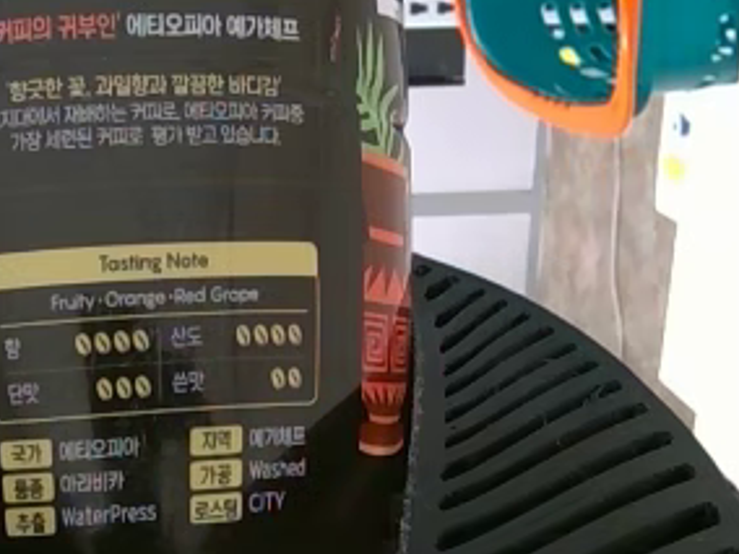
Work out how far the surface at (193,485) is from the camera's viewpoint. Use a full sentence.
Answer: The photo places the surface at (193,485) at a depth of 9.3 cm.
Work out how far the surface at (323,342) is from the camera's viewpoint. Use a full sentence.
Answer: The depth of the surface at (323,342) is 9.9 cm.
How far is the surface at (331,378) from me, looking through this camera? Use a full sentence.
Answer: From where the picture was taken, the surface at (331,378) is about 9.9 cm away.
